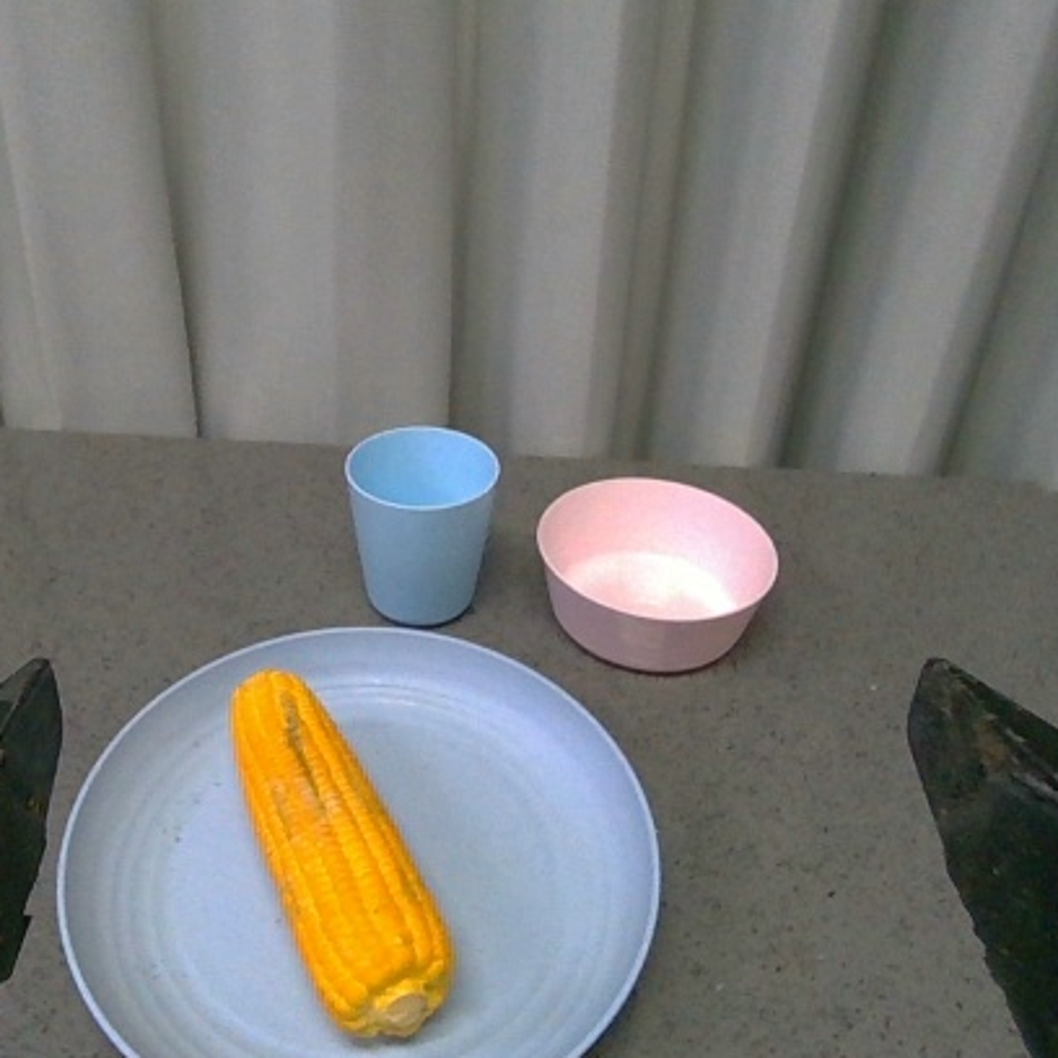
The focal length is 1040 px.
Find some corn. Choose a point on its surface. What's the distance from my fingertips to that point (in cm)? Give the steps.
Where the fingertips would meet: pixel (461, 685), depth ≈ 10.0 cm
Corn: pixel (369, 932), depth ≈ 33.1 cm
Ahead = object depth − fingertip depth = 33.1 − 10.0 = 23.1 cm
Right of the fingertips ≈ -1.1 cm
Down from the fingertips ≈ 13.2 cm
Total distance = √(ahead² + right² + down²) = √(23.1² + (-1.1)² + 13.2²) = 26.6 cm
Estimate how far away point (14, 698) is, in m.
0.090
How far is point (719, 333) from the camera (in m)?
0.652
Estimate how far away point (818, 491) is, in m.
0.651
